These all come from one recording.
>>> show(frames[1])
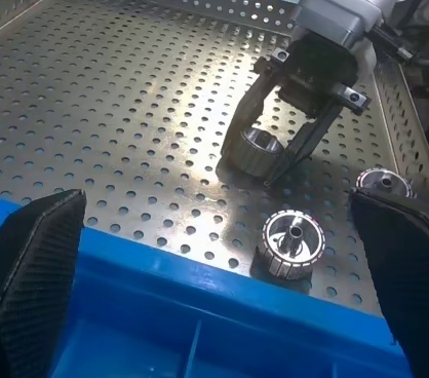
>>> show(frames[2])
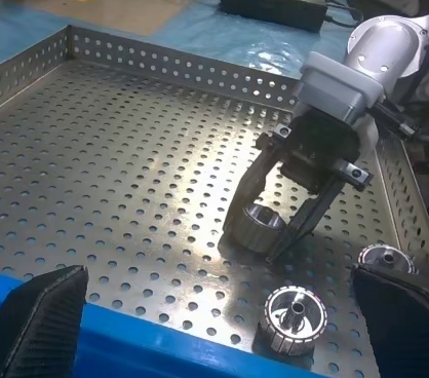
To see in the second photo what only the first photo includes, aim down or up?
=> Down
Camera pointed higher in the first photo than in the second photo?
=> No
